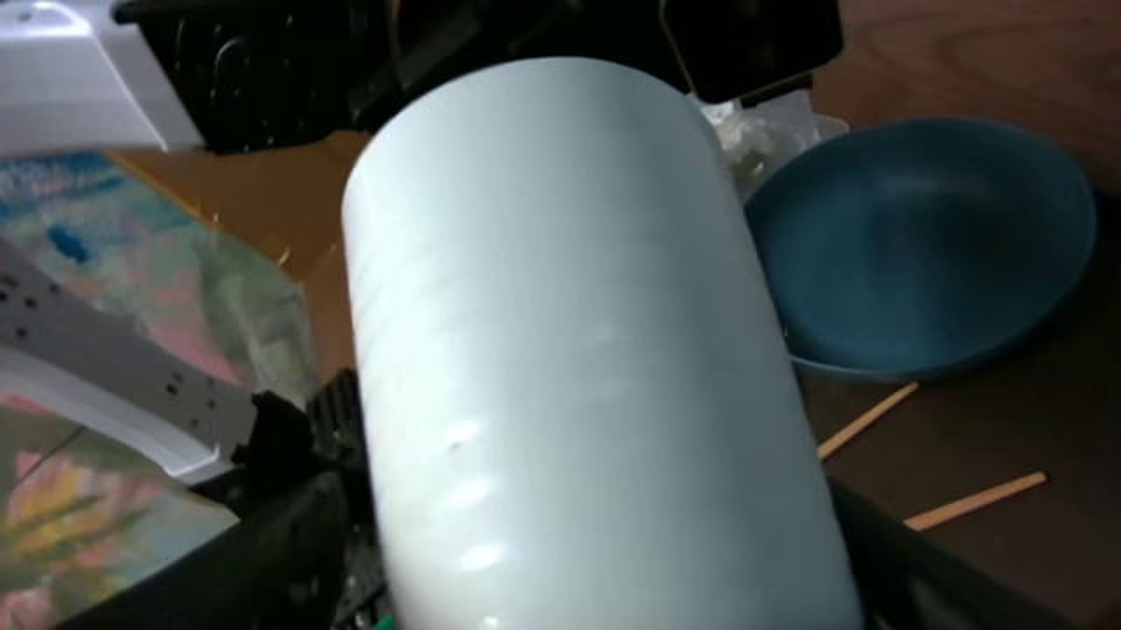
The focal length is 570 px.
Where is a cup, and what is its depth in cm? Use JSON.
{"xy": [578, 350], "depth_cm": 6.9}
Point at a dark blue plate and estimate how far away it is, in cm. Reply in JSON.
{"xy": [927, 245], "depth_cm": 37.2}
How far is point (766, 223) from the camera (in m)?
0.423
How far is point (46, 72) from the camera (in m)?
0.200
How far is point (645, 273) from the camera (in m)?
0.074
